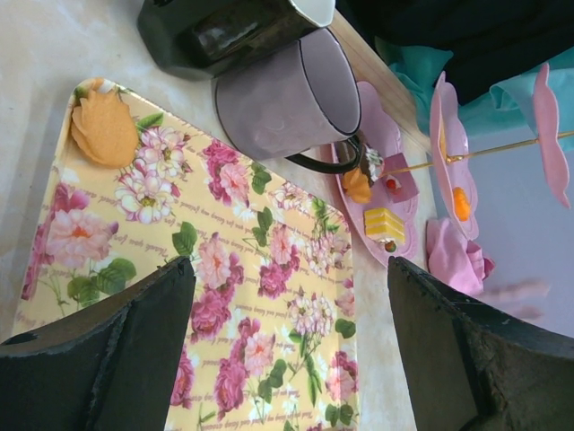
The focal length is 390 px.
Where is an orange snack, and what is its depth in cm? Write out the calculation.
Position in the image: (102, 127)
Edges: (104, 93), (104, 166)
Apparent span = 166 - 93 = 73 px
Actual span ~ 3.8 cm
Depth = focal length * actual span / apparent span = 390 * 3.8 / 73 = 20.3 cm
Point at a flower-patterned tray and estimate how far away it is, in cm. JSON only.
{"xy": [197, 204], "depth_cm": 26.5}
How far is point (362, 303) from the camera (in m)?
0.445
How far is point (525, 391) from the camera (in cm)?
6.2
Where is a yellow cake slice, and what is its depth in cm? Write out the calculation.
Position in the image: (385, 226)
Edges: (384, 208), (384, 242)
Apparent span = 242 - 208 = 34 px
Actual span ~ 4.4 cm
Depth = focal length * actual span / apparent span = 390 * 4.4 / 34 = 50.5 cm
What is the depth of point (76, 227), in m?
0.195
